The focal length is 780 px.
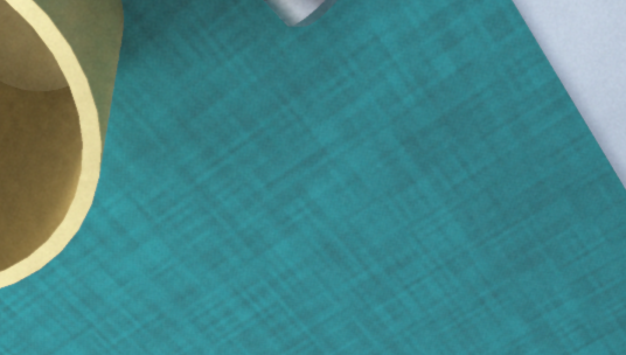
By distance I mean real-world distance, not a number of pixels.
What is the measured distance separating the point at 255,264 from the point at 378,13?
82mm

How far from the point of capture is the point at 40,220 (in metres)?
0.145

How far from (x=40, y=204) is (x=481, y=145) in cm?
12.2

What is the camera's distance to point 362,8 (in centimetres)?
20.1

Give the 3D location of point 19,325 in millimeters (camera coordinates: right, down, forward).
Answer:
(-92, 46, 238)

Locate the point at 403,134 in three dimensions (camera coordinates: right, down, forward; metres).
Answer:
(0.025, -0.012, 0.216)

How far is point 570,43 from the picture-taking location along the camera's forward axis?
0.209 meters

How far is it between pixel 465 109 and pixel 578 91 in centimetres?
3.1

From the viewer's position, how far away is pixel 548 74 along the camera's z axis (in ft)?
0.692

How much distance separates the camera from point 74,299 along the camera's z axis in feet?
0.770

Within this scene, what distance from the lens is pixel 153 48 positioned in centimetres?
20.2

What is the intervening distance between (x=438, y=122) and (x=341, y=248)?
47 mm

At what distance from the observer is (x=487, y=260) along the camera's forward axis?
0.236 metres

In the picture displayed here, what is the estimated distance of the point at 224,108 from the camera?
0.210 meters

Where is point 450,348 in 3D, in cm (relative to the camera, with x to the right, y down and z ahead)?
(4.4, 5.5, 24.9)

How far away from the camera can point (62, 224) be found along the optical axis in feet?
0.436
